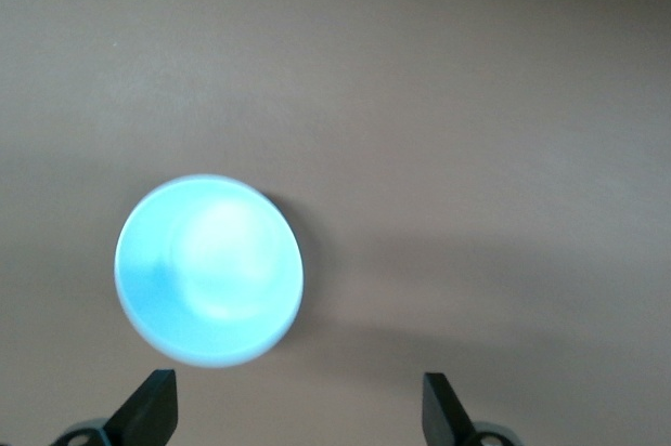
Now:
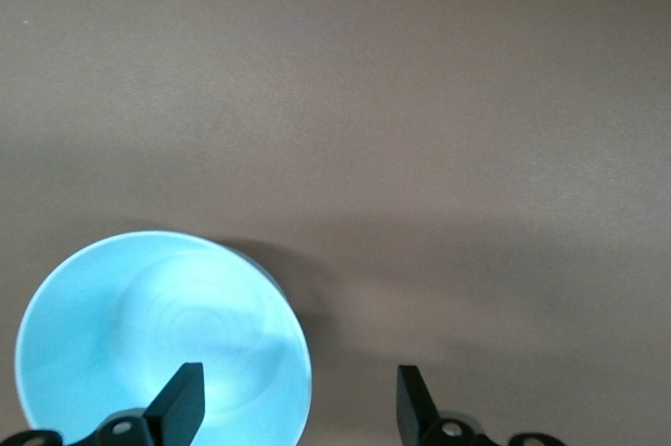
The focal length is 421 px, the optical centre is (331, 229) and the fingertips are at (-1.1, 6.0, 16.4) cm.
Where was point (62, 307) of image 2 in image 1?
[138, 241]
